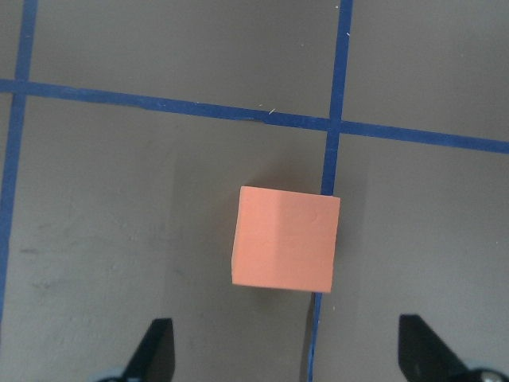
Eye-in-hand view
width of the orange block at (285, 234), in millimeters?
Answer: I'd say 61 millimeters.
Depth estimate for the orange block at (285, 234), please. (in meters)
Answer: Roughly 0.226 meters from the viewpoint.
